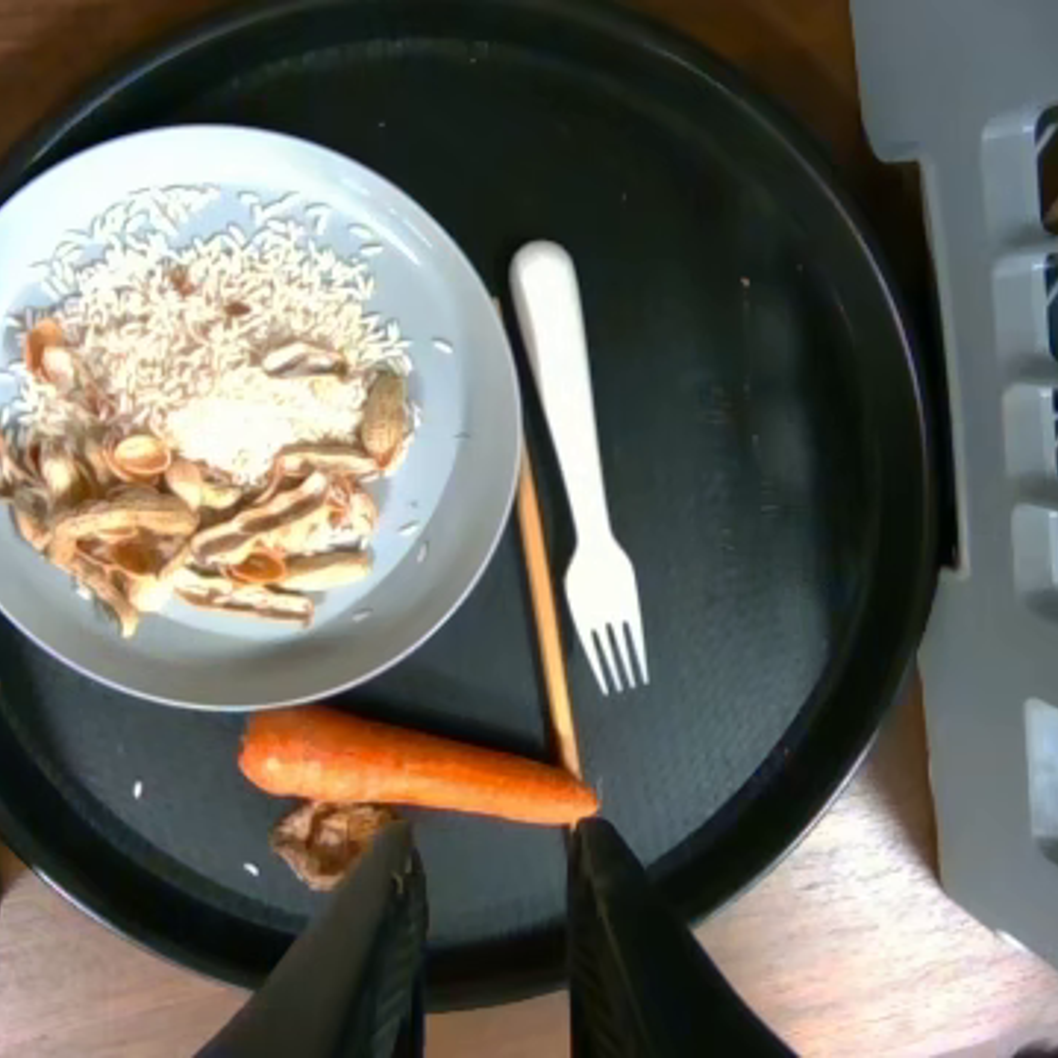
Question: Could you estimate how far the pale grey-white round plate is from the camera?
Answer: ~29.8 centimeters

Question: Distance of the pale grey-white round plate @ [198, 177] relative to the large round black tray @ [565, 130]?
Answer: ~12.0 centimeters

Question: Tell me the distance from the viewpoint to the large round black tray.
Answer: ~31.8 centimeters

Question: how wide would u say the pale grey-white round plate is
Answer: ~18.6 centimeters

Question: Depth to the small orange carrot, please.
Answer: ~32.1 centimeters

